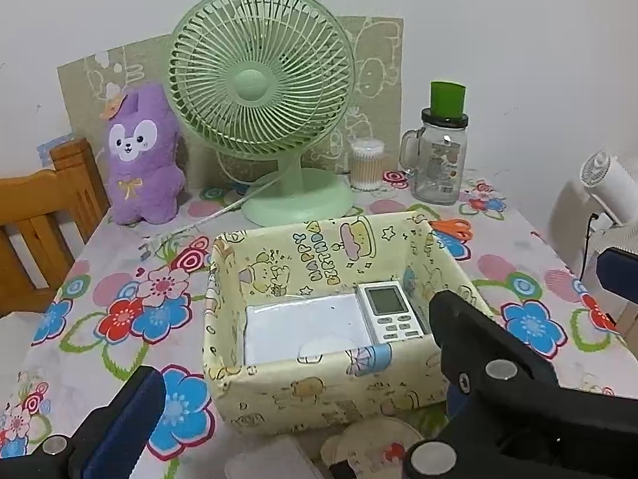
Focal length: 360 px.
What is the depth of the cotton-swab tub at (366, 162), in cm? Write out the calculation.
Real size ≈ 8.6 cm
Edges: (367, 138), (367, 190)
Size in pixels = 190 - 138 = 52 px
Distance = focal length × real size / size in pixels = 360 × 8.6 / 52 = 59.5 cm
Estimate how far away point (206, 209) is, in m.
0.566
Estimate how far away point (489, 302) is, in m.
0.364
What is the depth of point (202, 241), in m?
0.492
